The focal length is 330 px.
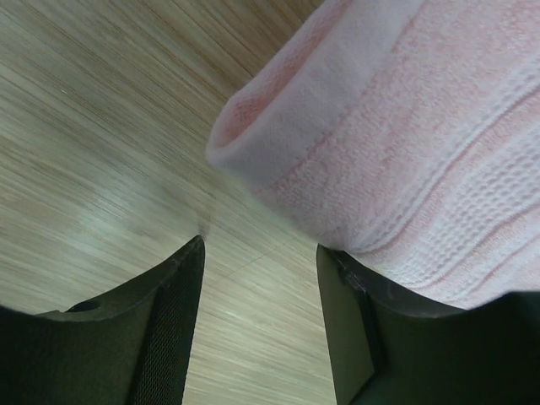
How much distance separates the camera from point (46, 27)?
3.63 inches

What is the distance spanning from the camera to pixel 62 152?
12.0 cm

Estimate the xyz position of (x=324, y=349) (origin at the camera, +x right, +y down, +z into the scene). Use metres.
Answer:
(0.039, 0.106, 0.240)

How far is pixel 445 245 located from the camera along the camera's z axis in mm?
142

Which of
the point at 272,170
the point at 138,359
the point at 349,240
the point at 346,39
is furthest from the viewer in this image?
the point at 349,240

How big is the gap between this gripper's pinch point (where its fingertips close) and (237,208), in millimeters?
21

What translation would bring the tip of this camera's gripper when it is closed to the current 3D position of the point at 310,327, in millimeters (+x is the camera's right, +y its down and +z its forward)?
(30, 63, 68)

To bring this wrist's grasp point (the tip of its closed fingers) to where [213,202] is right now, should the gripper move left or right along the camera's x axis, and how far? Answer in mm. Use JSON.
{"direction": "left", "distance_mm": 21}

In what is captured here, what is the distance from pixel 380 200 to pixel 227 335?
145 millimetres

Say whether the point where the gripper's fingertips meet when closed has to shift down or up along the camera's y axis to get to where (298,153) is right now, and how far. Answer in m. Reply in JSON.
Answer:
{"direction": "up", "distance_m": 0.036}

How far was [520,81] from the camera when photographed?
10.3 cm

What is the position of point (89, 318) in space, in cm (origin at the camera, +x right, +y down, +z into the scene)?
(-3.5, 2.2, 6.2)

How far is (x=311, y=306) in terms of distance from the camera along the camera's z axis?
19.9cm

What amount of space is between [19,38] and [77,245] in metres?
0.091

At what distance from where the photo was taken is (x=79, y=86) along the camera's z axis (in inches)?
4.10

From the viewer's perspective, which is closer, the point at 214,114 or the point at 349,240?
the point at 214,114

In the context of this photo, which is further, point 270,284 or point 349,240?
point 270,284

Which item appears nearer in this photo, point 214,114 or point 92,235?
point 214,114

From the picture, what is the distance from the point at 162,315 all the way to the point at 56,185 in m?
0.079

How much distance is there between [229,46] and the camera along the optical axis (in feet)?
0.323

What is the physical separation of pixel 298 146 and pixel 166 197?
0.060m

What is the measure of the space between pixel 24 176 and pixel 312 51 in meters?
0.116

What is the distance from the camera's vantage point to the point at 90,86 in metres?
0.104

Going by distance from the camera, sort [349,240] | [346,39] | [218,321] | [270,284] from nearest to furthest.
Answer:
[346,39], [349,240], [270,284], [218,321]

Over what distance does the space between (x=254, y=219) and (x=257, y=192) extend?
2.6cm

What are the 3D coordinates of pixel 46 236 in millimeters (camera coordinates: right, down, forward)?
(-101, 15, 148)

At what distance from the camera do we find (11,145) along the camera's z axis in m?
0.117
